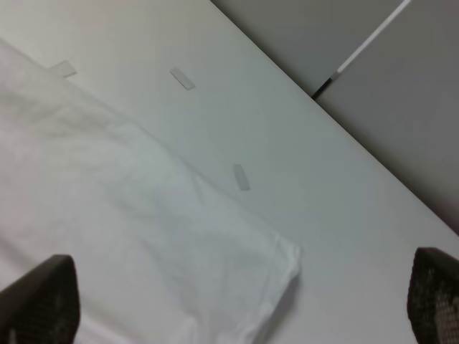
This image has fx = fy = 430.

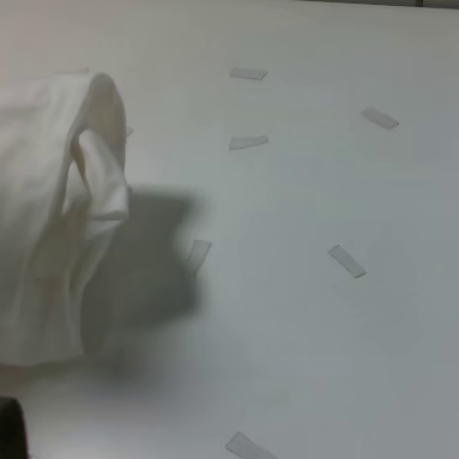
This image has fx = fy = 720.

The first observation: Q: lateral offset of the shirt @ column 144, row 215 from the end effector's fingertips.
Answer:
Left 8.2 cm
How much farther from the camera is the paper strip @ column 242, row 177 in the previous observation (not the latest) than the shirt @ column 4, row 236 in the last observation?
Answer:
10.0 cm
